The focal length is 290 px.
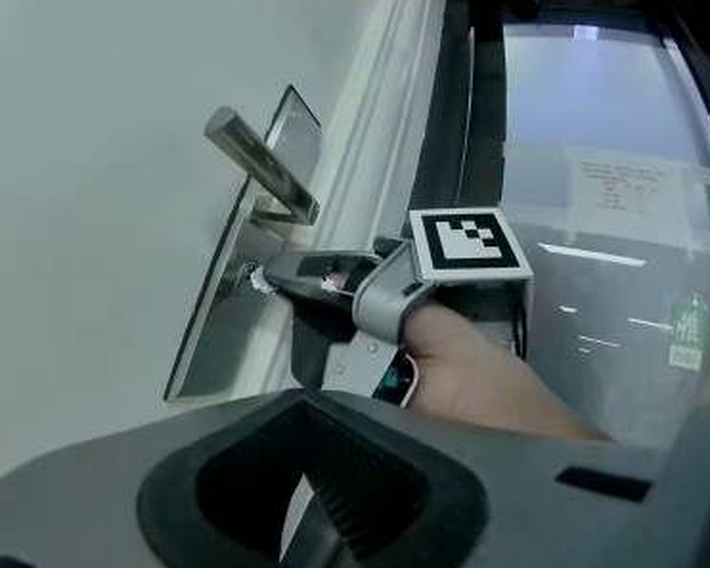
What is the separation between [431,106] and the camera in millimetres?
675

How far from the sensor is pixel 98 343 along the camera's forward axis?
153mm

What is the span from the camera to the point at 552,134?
2.283 feet

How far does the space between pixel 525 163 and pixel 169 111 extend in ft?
2.693

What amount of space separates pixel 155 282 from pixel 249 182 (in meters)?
0.123

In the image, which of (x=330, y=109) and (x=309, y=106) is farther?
(x=330, y=109)

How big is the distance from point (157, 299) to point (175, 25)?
216 mm

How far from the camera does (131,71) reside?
12.4 cm

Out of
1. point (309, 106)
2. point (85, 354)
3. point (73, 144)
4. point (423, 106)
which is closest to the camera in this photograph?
point (73, 144)

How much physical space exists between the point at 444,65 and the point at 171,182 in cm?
87.0

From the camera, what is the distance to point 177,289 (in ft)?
0.670

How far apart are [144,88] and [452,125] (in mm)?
719

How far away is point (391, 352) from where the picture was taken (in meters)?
0.169

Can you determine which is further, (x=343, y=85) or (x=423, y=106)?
(x=423, y=106)

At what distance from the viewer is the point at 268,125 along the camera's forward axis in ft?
0.820

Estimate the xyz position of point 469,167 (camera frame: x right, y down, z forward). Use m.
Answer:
(0.314, -0.302, 0.730)

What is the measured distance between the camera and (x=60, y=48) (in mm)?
79

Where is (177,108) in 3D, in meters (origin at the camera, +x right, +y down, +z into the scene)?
(-0.128, -0.132, 0.164)

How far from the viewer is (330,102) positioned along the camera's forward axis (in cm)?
33.1

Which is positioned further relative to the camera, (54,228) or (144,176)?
(144,176)

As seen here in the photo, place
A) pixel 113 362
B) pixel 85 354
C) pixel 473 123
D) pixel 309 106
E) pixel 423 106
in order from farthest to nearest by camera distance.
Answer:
pixel 473 123
pixel 423 106
pixel 309 106
pixel 113 362
pixel 85 354

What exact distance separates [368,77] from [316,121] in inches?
4.86

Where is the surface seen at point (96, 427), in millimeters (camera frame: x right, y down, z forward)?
(-190, 119, 157)
